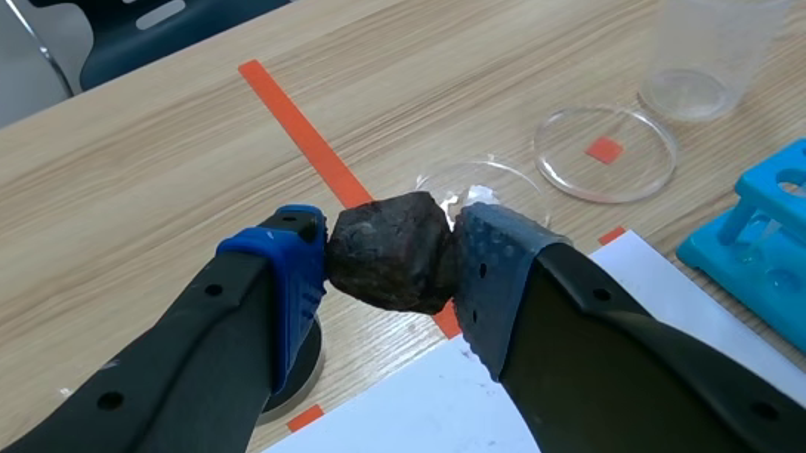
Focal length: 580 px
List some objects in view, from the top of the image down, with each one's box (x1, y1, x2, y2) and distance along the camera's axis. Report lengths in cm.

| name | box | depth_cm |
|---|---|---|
| clear petri dish | [534, 107, 677, 203] | 40.0 |
| clear petri dish | [416, 157, 552, 226] | 39.8 |
| black round object | [259, 320, 322, 423] | 32.1 |

